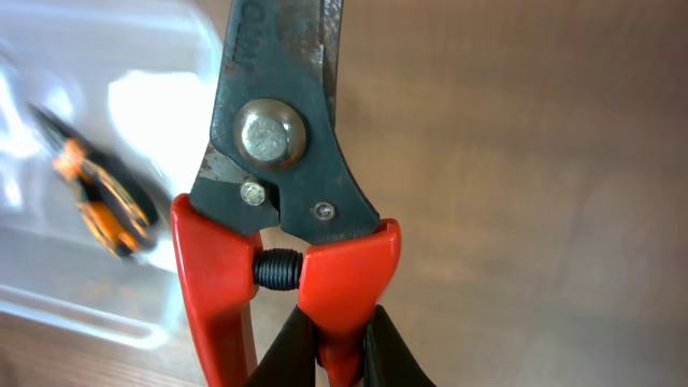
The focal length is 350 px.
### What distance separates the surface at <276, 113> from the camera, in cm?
Maybe 6.6 centimetres.

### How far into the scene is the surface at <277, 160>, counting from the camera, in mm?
Approximately 69 millimetres.

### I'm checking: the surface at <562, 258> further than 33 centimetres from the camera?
no

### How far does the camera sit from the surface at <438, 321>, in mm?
Looks like 259 millimetres.

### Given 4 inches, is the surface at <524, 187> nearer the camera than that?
no

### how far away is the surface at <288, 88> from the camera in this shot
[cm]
Roughly 6.7 centimetres from the viewpoint.

